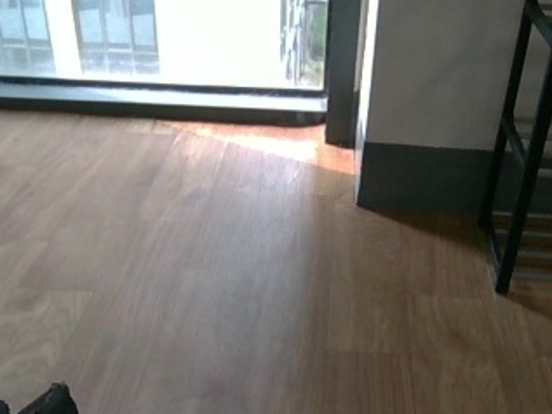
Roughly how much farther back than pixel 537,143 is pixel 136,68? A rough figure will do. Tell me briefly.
Looks like 83 cm.
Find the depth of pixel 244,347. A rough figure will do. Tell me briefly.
85 cm, roughly.
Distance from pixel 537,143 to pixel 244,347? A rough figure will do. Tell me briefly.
I get 46 cm.
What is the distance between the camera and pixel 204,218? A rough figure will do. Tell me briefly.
114 cm.
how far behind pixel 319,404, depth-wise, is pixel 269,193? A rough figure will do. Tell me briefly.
45 cm farther.
